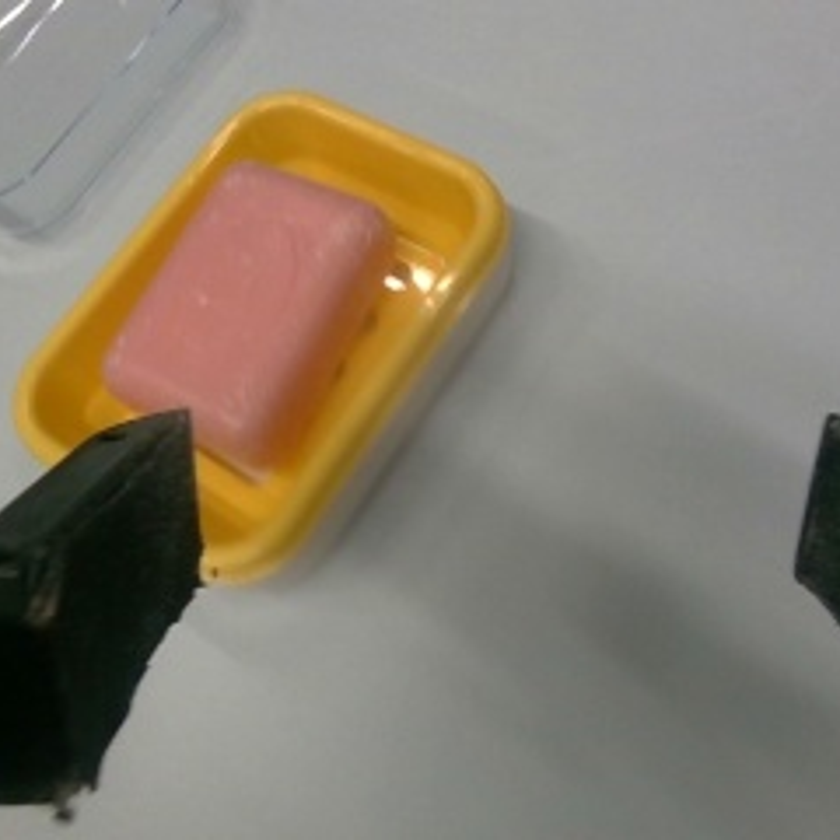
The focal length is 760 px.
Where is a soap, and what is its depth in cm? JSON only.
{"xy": [250, 316], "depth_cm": 19.4}
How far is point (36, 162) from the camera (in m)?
0.279
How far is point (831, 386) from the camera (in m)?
0.208
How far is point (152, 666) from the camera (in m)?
0.209
